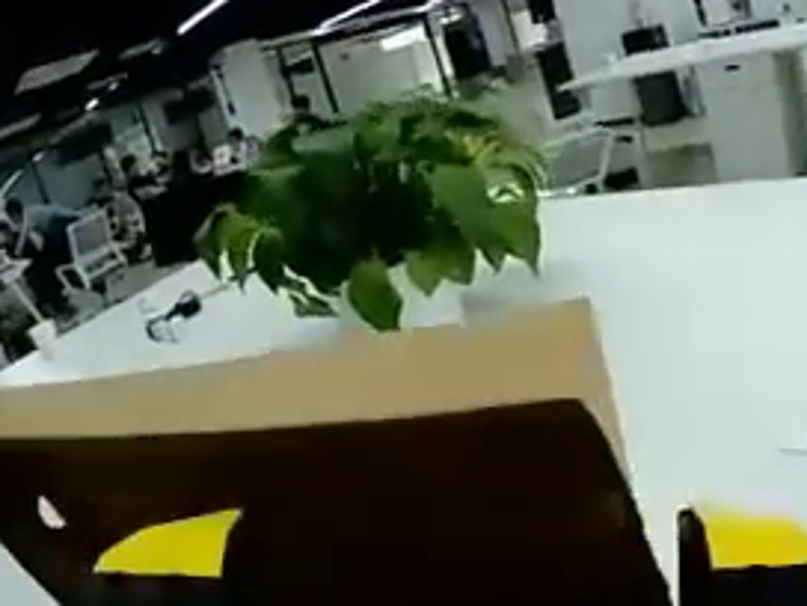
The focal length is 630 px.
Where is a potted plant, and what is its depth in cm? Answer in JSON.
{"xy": [384, 203], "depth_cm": 57.9}
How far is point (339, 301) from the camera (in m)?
0.64
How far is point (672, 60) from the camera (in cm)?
310.5
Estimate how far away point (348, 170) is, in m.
0.55
